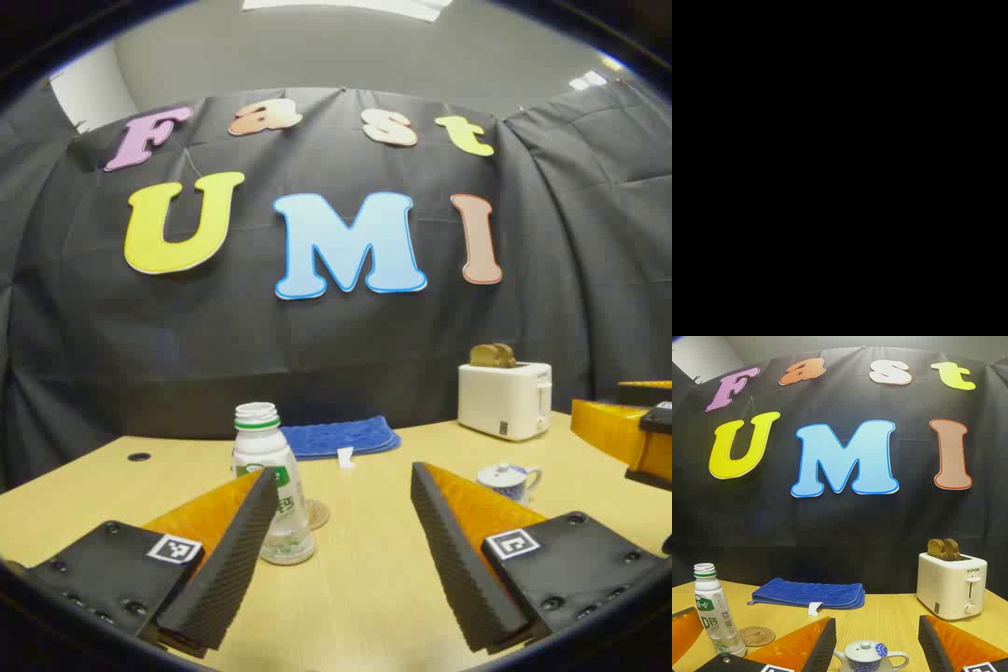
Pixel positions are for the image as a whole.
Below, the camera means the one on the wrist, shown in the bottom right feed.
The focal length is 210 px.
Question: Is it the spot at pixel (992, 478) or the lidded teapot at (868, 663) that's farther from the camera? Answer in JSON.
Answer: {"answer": "spot at pixel (992, 478)"}

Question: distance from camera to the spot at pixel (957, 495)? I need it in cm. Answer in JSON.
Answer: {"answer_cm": 62.7}

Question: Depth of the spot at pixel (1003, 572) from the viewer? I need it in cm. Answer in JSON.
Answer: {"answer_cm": 51.1}

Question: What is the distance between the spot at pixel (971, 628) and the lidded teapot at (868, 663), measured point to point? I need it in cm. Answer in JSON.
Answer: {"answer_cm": 29.3}

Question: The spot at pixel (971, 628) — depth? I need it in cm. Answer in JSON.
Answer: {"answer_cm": 29.2}

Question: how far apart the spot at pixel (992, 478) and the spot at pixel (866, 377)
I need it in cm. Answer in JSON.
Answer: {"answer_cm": 69.3}

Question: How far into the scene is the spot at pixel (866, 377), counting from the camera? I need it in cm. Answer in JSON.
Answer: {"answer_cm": 73.3}

